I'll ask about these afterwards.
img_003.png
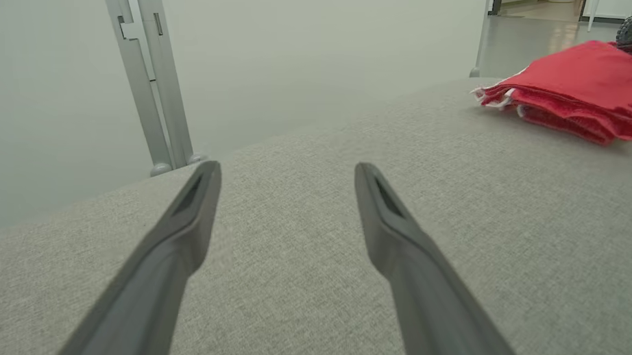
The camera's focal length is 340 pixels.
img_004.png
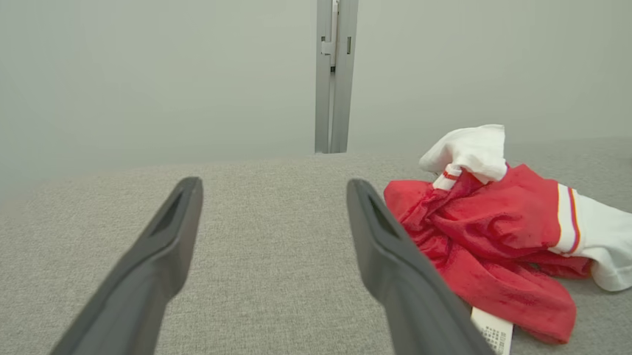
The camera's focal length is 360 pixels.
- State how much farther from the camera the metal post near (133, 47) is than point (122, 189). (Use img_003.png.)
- Something like 206 mm.
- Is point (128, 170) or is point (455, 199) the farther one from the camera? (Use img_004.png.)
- Point (128, 170) is further away.
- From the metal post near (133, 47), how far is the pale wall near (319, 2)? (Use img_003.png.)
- Around 379 mm, point to point.
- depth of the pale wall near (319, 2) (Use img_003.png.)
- Around 673 mm.
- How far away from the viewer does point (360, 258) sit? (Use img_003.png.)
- It's about 209 mm away.
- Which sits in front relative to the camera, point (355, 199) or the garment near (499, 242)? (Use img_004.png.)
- Point (355, 199) is closest.
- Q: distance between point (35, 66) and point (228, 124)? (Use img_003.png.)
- About 333 mm apart.
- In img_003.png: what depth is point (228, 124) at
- It's 662 mm away.
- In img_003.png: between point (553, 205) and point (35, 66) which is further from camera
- Point (35, 66), I'd say.
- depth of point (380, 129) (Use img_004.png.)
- 874 mm, roughly.
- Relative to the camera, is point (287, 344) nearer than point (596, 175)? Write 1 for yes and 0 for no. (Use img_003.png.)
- 1
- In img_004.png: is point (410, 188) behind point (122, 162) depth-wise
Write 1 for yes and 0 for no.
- 0
